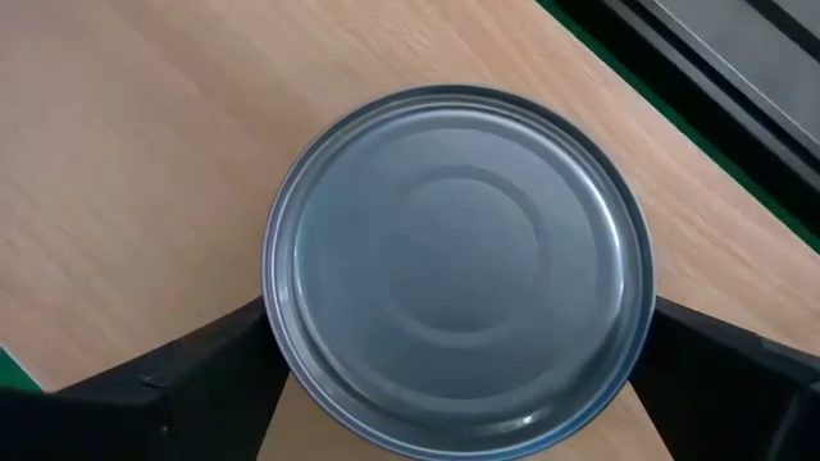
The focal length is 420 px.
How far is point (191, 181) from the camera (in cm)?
13.0
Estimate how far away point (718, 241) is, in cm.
14.3
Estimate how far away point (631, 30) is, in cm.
18.5
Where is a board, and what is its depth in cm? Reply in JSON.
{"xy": [128, 128], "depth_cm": 13.1}
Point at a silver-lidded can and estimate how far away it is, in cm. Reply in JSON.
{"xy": [456, 261], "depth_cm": 9.0}
